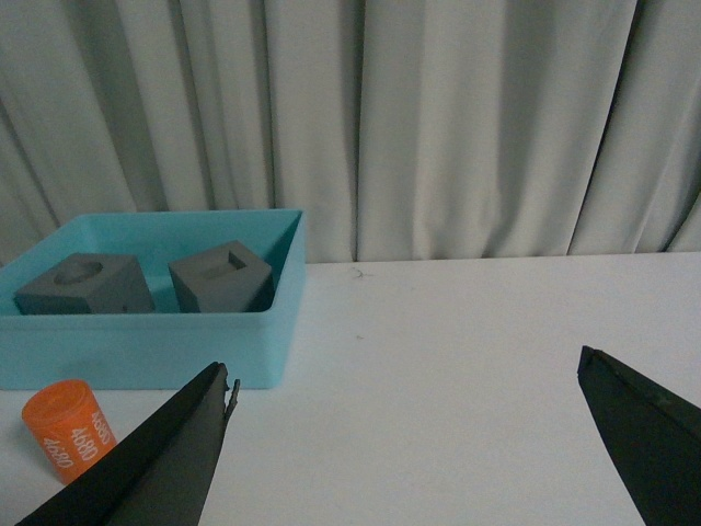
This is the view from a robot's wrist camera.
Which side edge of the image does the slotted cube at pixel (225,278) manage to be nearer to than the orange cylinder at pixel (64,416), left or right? right
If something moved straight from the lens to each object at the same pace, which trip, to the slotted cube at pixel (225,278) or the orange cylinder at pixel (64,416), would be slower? the slotted cube
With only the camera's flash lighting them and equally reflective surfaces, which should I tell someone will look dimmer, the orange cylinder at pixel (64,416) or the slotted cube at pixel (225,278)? the slotted cube
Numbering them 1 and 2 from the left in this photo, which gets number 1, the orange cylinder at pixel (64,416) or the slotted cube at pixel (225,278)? the orange cylinder
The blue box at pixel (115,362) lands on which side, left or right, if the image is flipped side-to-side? right
